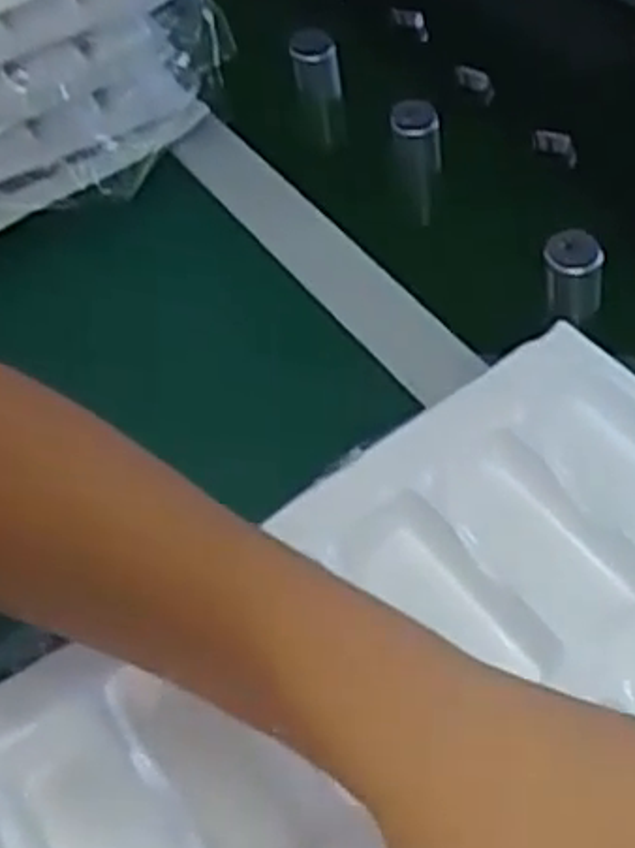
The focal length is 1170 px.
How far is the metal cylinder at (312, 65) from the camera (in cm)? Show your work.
Edge pixels: (310, 27), (320, 103)
Real span ≈ 5.2 cm
Span in pixels = √((320 - 310)² + (103 - 27)²) = 77 px
Depth = focal length · real span / span in pixels = 1170 · 5.2 / 77 = 79.0 cm
